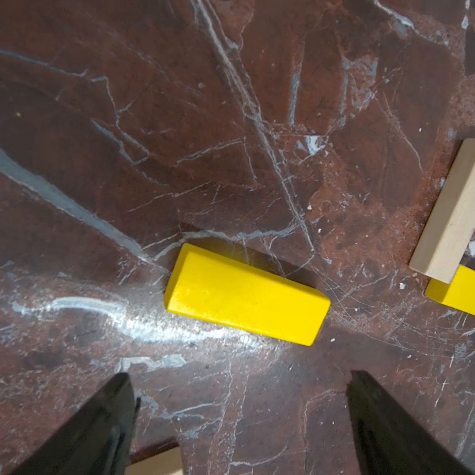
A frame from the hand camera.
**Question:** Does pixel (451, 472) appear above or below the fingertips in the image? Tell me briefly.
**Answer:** In the image, pixel (451, 472) is below the fingertips.

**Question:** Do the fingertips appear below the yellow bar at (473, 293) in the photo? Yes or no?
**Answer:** Yes.

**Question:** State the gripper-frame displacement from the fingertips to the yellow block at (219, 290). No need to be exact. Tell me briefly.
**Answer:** 1 cm left, 0 cm up and 4 cm forward.

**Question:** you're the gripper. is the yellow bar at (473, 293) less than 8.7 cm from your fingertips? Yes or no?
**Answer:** No.

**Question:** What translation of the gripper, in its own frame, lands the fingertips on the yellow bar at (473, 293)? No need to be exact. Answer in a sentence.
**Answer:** Go 18 cm right, 4 cm down and 10 cm forward.

